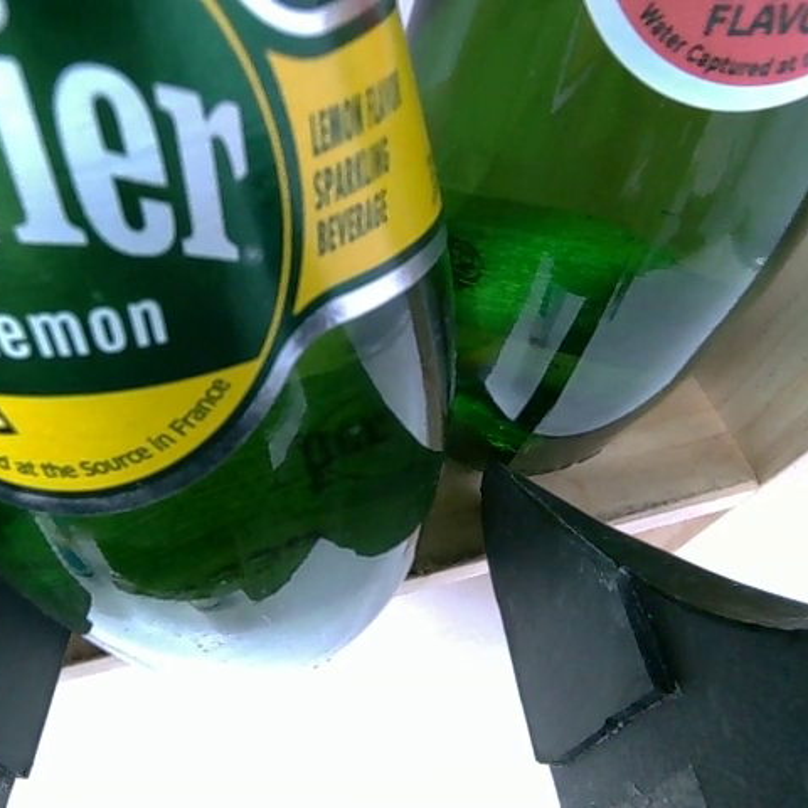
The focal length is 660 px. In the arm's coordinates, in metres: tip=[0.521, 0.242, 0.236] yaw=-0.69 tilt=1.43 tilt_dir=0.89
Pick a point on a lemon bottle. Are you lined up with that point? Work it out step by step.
Lemon bottle: pixel (145, 337)
Going straight down, the gripper lands at: (339, 665)
Gap right in the picture ~ -0.001 m
Gap up in the picture ~ -0.027 m (as if seen from straight overhead; perspective puts the point's pixel above the landing spot)
Picture right, in the arm's axes = (cos(yaw), sin(yaw)) = (cos(-0.69), sin(-0.69)) = (0.771, -0.637)
Picture up, in the arm's axes = (-sin(yaw), cos(yaw)) = (0.637, 0.771)
Move = gap right * picture right + gap up * picture up = -0.001 * (0.771, -0.637) + (-0.027) * (0.637, 0.771) = (-0.018, -0.020) m
Target = tip + move = (0.521, 0.242) + (-0.018, -0.020) = (0.503, 0.222) m
Length of the move = sqrt((-0.018)**2 + (-0.020)**2) = 0.027 m
Lined up (within 0.02 m)? 0.027 >= 0.02, so no
